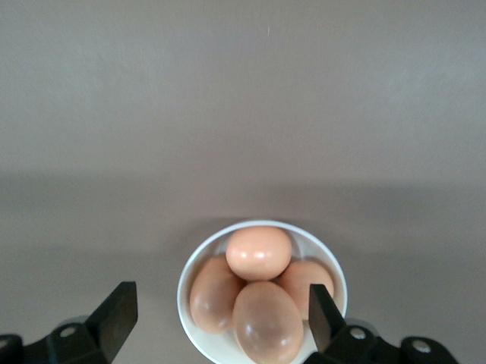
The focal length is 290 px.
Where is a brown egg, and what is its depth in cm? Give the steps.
Position in the image: (269, 327)
Edges: (234, 322), (301, 322)
Span in pixels = 301 − 234 = 67 px
Actual span ≈ 4.2 cm
Depth = focal length × actual span / span in pixels = 290 × 4.2 / 67 = 18.2 cm
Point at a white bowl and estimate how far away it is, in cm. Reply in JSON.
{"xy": [220, 348], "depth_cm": 22.1}
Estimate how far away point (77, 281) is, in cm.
25.4
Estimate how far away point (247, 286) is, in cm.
20.1
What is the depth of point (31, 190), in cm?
24.1
